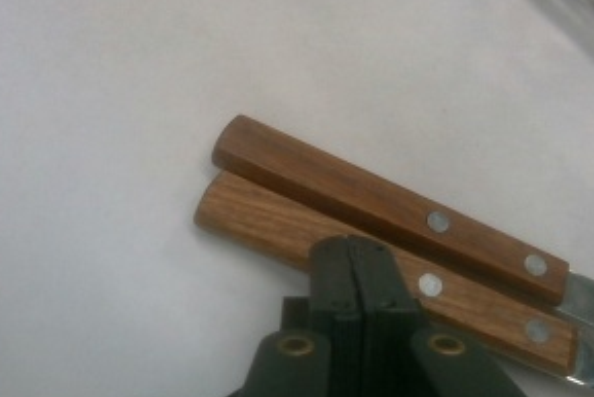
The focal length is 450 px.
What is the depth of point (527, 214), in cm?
13.1
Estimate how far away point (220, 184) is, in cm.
11.0
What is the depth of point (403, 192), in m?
0.099
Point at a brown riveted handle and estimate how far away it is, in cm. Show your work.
Location: (268, 157)
Opposite edges: (221, 137), (563, 289)
Size in pixels = sqrt((563 - 221)**2 + (289 - 137)**2) = 374 px
Physical size ~ 8.4 cm
Distance from the camera = focal length * physical size / size in pixels = 450 * 8.4 / 374 = 10.1 cm
